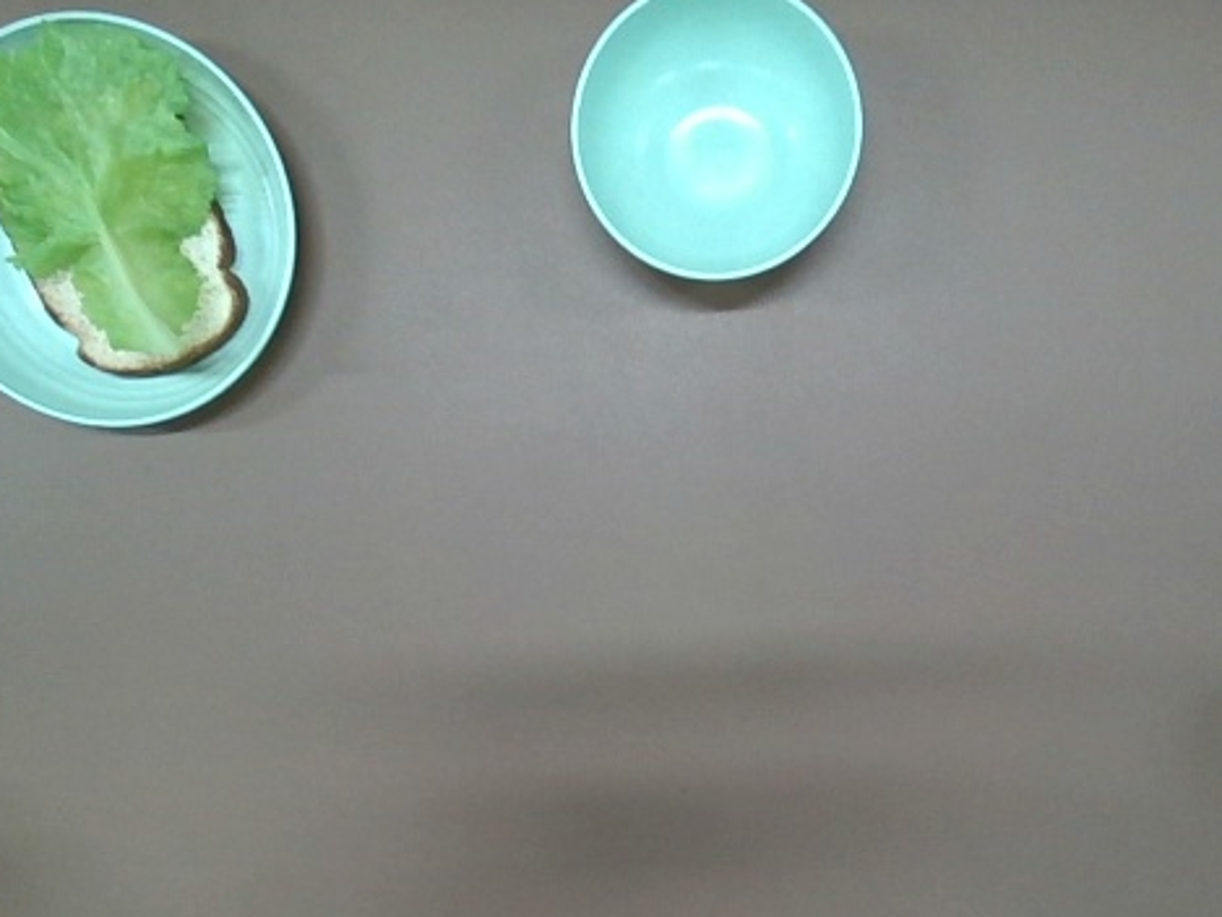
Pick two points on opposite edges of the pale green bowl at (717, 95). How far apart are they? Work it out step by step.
Real size ≈ 13.6 cm
Edges: (571, 128), (861, 128)
Size in pixels = 861 − 571 = 290 px
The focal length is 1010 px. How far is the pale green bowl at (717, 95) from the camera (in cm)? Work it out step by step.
Distance = focal length × real size ÷ size in pixels = 1010 × 13.6 ÷ 290 = 47.4 cm
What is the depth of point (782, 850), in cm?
57.5
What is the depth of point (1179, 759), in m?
0.563
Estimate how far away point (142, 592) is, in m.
0.558
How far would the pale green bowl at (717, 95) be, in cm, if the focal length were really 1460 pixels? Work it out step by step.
Distance = focal length × real size ÷ size in pixels = 1460 × 13.6 ÷ 290 = 68.5 cm
